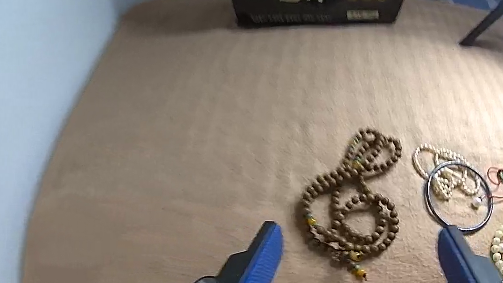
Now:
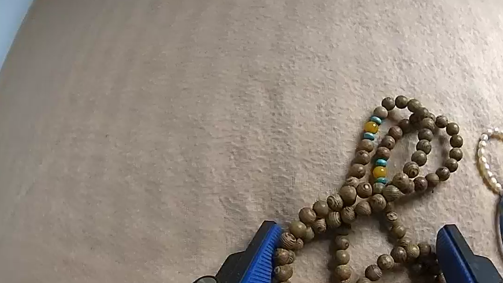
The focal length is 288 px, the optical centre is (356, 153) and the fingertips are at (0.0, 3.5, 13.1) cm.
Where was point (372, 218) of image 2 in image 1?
[353, 183]
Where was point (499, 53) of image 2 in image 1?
[435, 103]
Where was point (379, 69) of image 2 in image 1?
[359, 114]
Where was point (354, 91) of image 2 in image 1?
[345, 126]
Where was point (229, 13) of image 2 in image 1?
[274, 82]
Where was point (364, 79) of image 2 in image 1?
[350, 120]
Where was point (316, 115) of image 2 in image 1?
[326, 137]
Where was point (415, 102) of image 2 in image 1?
[377, 131]
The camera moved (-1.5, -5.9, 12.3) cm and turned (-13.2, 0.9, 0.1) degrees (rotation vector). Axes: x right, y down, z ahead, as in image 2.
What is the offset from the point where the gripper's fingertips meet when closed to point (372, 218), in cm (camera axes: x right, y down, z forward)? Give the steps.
Same point in image 1: (353, 183)
Lens distortion: small
Corrected for the turn = (353, 183) rotated by (13.2, -0.9, -0.1) degrees = (348, 116)
Shift in y = 116 − 218 = -102 px
Pixels from centre = 116 − 153 = -37 px
Depth = (focal length × move down − pixels from centre × move ahead) ÷ shift = (288 × (-5.9) − (-37) × 12.3) ÷ (-102) = (-1699.2 − (-455.1)) ÷ (-102) = -1244.1 ÷ (-102) = 12.2 cm
Right of the camera = (x − centre x) × depth ÷ focal length = (372 − 356) × 12.2 ÷ 288 = 0.7 cm
Down from the camera = (y − centre y) × depth ÷ focal length = (218 − 153) × 12.2 ÷ 288 = 2.8 cm
Offset = (right, down, depth) − fingertips = (0.7, 2.8, 12.2) − (0.0, 3.5, 13.1) = (0.7, -0.7, -0.9) cm
Between the fingers? yes
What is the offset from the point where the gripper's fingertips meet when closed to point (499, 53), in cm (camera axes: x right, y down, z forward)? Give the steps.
Same point in image 1: (435, 103)
Lens distortion: too large to triangulate
Depth ≈ 17.4 cm
Right of the camera ≈ 9.9 cm
Down from the camera ≈ -6.9 cm
Offset = (right, down, depth) − fingertips = (9.9, -6.9, 17.4) − (0.0, 3.5, 13.1) = (9.9, -10.4, 4.3) cm
Between the fingers? no
